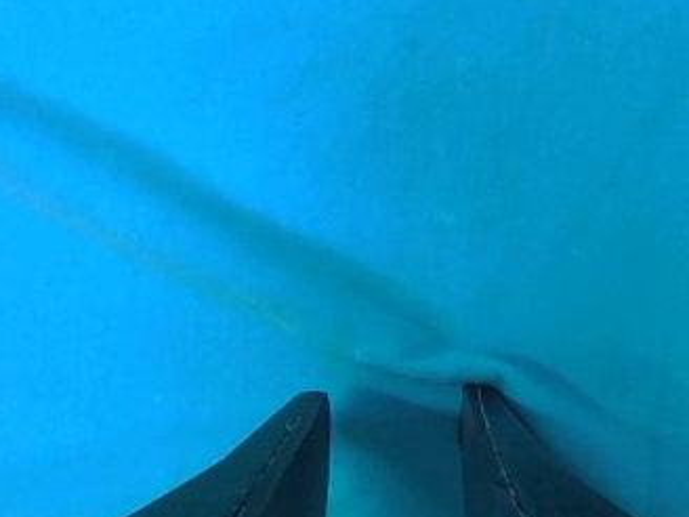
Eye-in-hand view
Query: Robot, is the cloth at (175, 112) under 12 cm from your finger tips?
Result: yep
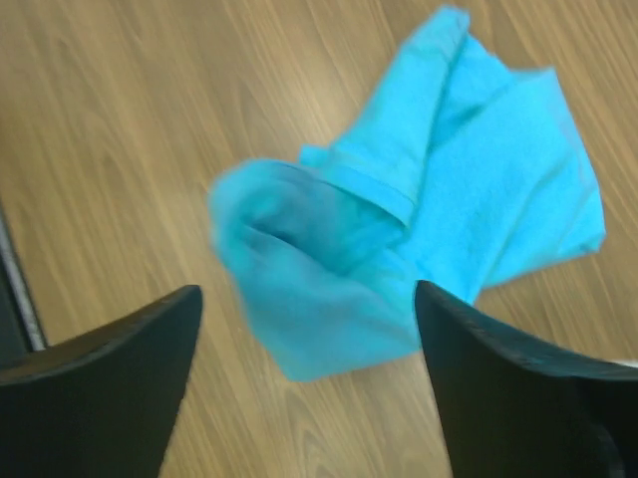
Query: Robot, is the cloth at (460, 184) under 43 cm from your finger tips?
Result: yep
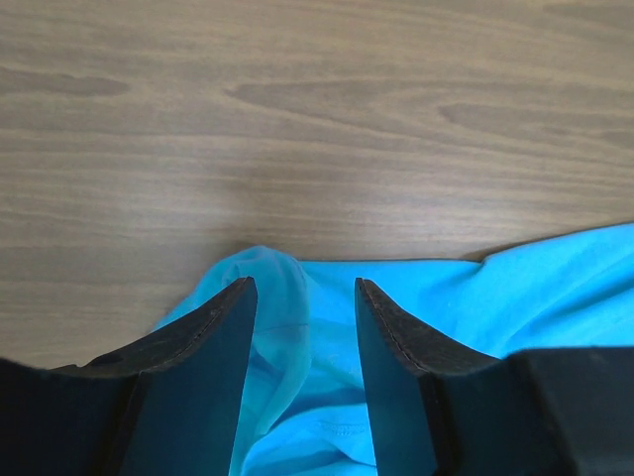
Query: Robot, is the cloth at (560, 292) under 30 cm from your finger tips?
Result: yep
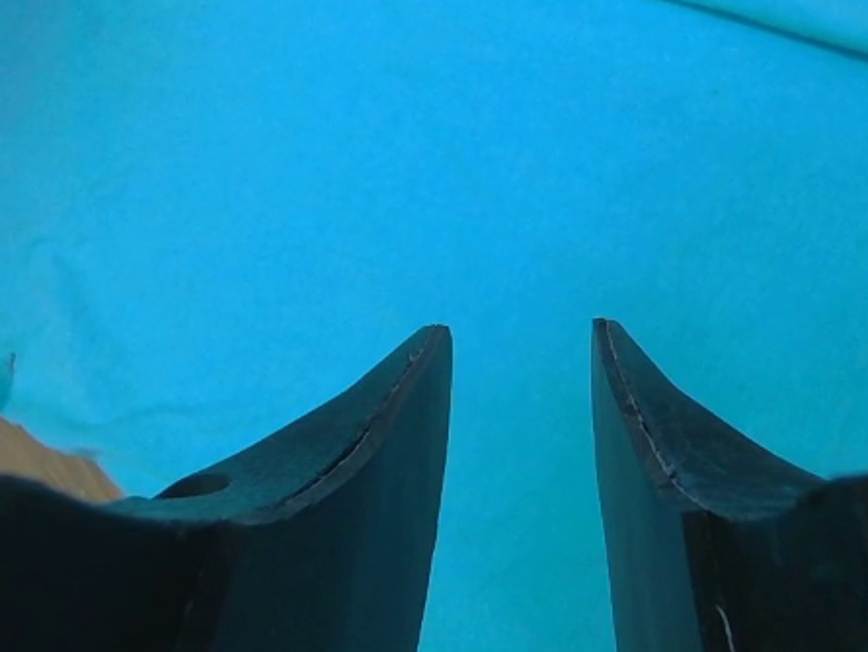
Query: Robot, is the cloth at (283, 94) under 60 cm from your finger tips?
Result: yep
